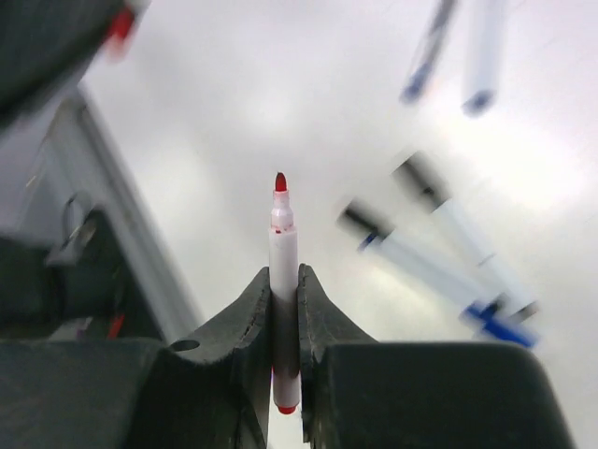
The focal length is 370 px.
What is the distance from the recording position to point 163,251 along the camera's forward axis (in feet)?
1.20

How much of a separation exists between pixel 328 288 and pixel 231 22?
0.25m

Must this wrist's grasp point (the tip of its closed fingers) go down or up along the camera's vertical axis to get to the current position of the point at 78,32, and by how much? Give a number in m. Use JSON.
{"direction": "up", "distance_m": 0.091}

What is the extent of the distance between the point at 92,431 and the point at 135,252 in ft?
1.28

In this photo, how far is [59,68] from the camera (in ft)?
0.46

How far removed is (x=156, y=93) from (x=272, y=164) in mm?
188

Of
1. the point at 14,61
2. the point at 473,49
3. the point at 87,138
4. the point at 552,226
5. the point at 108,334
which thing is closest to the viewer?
the point at 14,61

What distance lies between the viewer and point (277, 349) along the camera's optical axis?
10.1cm

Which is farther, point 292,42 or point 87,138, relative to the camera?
point 87,138

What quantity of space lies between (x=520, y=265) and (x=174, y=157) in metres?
0.31

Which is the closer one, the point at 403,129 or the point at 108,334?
the point at 403,129

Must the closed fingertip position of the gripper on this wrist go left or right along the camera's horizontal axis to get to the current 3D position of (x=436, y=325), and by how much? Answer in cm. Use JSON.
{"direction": "right", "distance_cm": 8.3}

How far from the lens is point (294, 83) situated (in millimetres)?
280

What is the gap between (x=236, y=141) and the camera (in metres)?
0.31

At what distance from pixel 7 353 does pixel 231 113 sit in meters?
0.31

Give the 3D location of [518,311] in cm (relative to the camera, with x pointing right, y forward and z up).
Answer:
(11.0, 18.5, -4.2)

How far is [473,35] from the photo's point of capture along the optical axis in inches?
8.15

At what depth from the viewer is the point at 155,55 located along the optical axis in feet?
1.29

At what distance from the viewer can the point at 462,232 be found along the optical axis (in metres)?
0.20

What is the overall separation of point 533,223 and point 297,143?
16.2 centimetres

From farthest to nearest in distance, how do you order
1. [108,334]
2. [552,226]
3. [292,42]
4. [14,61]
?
[108,334] > [292,42] > [552,226] > [14,61]

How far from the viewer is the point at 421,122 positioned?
222mm

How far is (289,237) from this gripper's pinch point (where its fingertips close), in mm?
32

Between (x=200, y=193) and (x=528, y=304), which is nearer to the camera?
(x=528, y=304)

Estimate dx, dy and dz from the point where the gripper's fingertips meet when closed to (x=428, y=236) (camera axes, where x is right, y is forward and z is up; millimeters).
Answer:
(80, 67, 14)

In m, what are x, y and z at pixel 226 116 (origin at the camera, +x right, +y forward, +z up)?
(-0.065, 0.323, 0.097)

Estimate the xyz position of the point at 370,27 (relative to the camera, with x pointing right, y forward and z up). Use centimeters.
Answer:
(4.7, 24.5, 13.4)
